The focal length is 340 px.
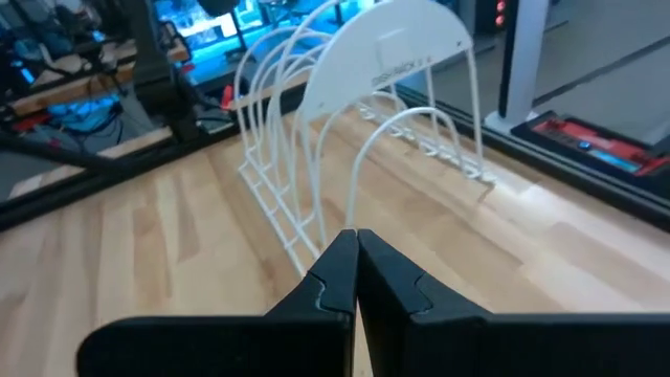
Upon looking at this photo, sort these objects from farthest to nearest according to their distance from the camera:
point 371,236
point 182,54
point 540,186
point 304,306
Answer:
point 182,54 > point 540,186 > point 371,236 > point 304,306

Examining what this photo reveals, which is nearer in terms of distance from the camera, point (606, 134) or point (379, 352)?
point (379, 352)

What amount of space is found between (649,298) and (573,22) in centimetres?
371.1

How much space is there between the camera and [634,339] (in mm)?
36

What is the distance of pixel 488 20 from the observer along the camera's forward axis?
3118 millimetres

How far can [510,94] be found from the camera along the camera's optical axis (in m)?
1.868

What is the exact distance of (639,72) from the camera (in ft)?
7.152

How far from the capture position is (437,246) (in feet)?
1.199

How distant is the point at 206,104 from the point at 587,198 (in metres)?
0.634

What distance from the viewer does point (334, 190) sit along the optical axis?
47.9 centimetres

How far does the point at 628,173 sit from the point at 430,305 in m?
1.249

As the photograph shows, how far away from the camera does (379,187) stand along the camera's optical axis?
46.3 centimetres

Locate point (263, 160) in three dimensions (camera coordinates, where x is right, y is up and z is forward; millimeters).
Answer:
(-121, 44, 580)

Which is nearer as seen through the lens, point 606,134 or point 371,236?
point 371,236

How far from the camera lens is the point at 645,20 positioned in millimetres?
2749

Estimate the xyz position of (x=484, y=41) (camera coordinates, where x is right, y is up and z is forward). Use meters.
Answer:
(1.354, 1.318, 3.080)

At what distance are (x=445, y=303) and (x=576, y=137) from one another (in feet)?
4.510

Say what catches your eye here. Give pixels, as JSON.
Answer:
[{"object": "rack", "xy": [314, 125]}]
